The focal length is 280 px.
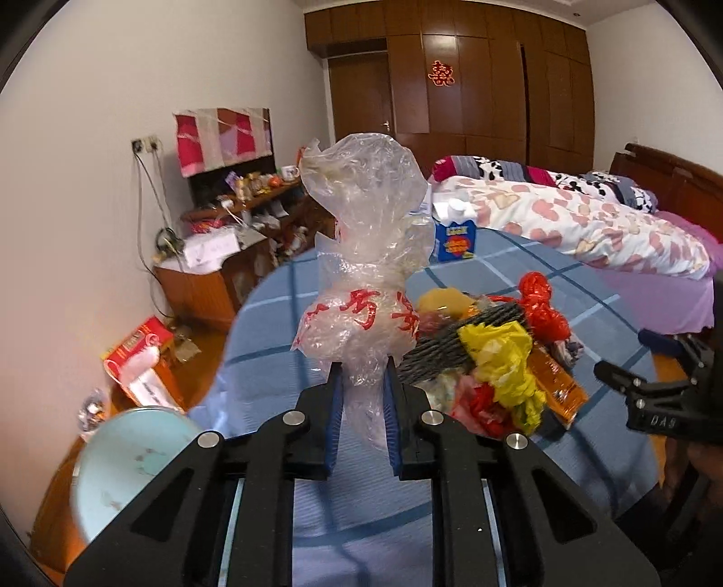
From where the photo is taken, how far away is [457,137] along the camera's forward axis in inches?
109.39

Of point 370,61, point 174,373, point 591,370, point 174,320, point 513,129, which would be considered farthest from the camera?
point 370,61

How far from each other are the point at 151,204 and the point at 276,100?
5.818 feet

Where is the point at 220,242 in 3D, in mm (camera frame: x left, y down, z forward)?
(591, -229, 1044)

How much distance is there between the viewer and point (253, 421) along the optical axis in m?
0.22

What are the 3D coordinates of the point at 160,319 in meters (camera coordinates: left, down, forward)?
(1.083, 0.117, 1.207)

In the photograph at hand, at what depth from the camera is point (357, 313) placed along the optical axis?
0.372ft

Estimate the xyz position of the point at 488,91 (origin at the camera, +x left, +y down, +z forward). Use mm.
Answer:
(-1478, -2405, 2355)

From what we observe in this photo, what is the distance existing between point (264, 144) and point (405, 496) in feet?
7.02

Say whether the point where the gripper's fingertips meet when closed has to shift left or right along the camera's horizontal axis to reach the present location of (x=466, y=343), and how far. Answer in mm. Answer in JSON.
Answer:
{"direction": "right", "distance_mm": 67}

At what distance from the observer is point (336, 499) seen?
0.516 feet

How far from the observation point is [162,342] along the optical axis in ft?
3.05

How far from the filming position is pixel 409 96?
2.63 metres

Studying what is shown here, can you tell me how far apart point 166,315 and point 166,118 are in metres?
1.12

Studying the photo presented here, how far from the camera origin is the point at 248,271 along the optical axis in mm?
1307

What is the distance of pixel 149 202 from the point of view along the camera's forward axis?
3.477ft

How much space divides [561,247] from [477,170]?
3.274 ft

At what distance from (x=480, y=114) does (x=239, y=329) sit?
3.46 metres

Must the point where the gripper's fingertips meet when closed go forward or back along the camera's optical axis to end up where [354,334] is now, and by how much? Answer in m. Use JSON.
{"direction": "back", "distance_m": 0.019}

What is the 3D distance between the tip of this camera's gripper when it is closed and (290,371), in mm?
166

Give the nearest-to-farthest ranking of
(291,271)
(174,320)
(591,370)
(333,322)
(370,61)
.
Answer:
(333,322) → (591,370) → (291,271) → (174,320) → (370,61)

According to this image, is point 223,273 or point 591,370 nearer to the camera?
point 591,370

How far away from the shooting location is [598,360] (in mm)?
231

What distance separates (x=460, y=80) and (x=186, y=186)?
10.036 feet

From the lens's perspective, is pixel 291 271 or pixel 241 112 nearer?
pixel 291 271

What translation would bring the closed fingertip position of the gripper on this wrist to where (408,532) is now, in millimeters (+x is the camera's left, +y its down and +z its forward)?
(-30, 120, 3)
